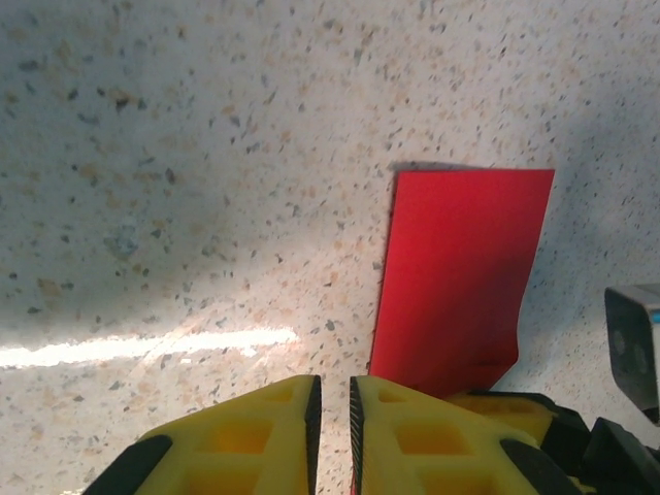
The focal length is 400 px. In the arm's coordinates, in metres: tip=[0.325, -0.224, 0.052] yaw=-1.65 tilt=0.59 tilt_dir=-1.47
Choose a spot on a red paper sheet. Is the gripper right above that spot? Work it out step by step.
Red paper sheet: pixel (466, 226)
Going straight down, the gripper lands at: (264, 317)
Gap right in the image ≈ 0.087 m
Gap up in the image ≈ 0.015 m
Image right, in the arm's axes = (cos(yaw), sin(yaw)) = (cos(-1.65), sin(-1.65)) = (-0.079, -0.997)
Image up, in the arm's axes = (-sin(yaw), cos(yaw)) = (0.997, -0.079)
Move = gap right × image right + gap up × image up = 0.087 × (-0.079, -0.997) + 0.015 × (0.997, -0.079) = (0.008, -0.088) m
New position = tip + move = (0.325, -0.224) + (0.008, -0.088) = (0.333, -0.312) m
Length of the move = √(0.008² + (-0.088)²) = 0.088 m
Lined up (within 0.02 m)? 0.088 ≥ 0.02, so no
